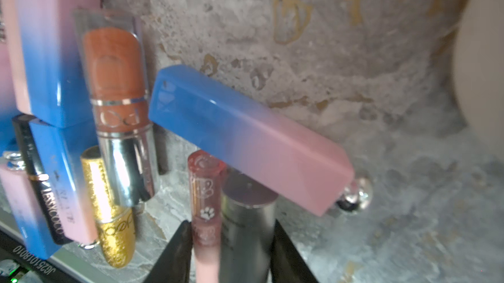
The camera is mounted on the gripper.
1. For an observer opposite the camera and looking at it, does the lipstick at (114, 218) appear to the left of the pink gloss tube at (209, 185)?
No.
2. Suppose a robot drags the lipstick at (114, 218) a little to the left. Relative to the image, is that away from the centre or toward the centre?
Away from the centre.
